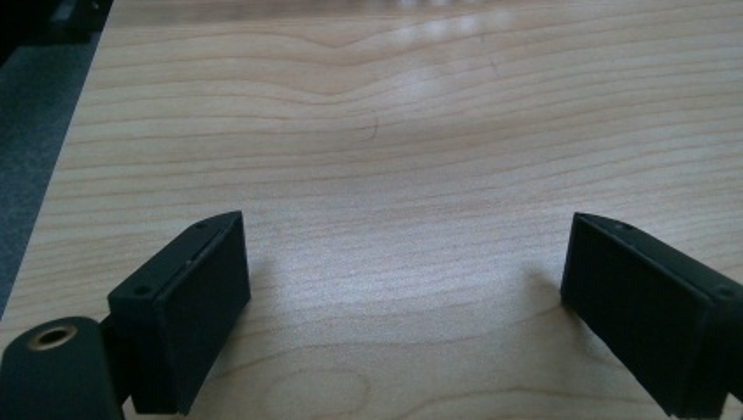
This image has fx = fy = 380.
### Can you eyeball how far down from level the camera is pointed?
around 62°

